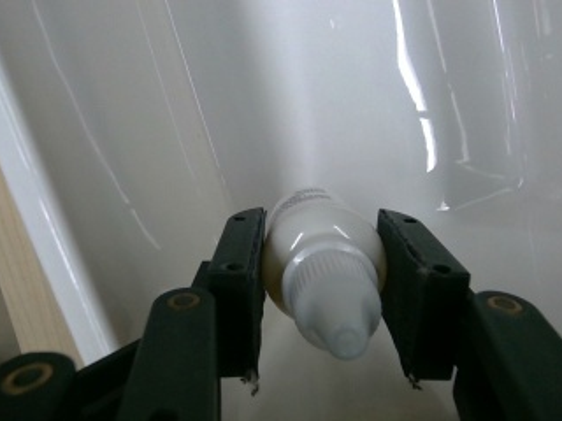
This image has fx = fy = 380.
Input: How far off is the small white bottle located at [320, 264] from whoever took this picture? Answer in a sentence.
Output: It's about 0.080 metres away.
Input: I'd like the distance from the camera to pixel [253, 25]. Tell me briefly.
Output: 0.185 metres from the camera.
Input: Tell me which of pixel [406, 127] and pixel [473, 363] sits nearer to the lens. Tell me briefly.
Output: Pixel [473, 363], it seems.
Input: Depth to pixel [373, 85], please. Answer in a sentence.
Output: That's 0.191 metres.
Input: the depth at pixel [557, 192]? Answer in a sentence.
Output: It's roughly 0.203 metres from the lens.
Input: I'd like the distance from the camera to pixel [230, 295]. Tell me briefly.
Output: About 0.076 metres.
